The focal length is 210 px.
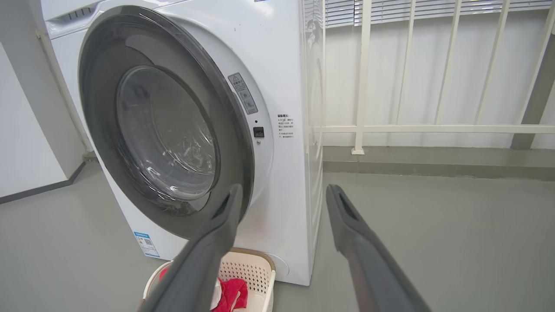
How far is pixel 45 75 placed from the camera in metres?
1.353

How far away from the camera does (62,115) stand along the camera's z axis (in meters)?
1.460

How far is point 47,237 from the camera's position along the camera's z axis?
0.933 meters

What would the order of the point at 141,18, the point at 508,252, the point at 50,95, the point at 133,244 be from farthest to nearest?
the point at 50,95, the point at 133,244, the point at 508,252, the point at 141,18

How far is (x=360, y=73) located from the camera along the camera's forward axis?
1.078 m

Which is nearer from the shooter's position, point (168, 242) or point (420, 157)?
point (168, 242)

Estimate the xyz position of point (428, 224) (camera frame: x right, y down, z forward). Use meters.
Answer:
(0.584, 0.264, 0.790)

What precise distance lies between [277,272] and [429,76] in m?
1.191

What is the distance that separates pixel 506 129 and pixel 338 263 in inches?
44.86

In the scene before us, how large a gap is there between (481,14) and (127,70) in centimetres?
142.6

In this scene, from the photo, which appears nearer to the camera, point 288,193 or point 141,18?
point 141,18

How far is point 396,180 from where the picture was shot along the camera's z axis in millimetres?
1110

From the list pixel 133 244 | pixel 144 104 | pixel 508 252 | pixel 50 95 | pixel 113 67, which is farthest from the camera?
pixel 50 95

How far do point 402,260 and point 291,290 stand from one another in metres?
0.357

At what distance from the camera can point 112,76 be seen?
1.460 ft

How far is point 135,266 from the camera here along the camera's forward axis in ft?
2.409

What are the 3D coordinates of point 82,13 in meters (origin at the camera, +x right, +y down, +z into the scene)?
(-0.424, -0.311, 0.439)

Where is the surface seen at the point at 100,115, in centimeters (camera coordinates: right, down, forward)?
(-42.2, -9.7, 49.9)

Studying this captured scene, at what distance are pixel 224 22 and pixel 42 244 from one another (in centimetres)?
126.0

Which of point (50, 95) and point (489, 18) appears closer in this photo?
point (489, 18)

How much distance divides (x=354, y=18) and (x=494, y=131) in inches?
36.59

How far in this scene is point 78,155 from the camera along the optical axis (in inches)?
61.65

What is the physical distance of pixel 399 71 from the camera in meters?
1.108
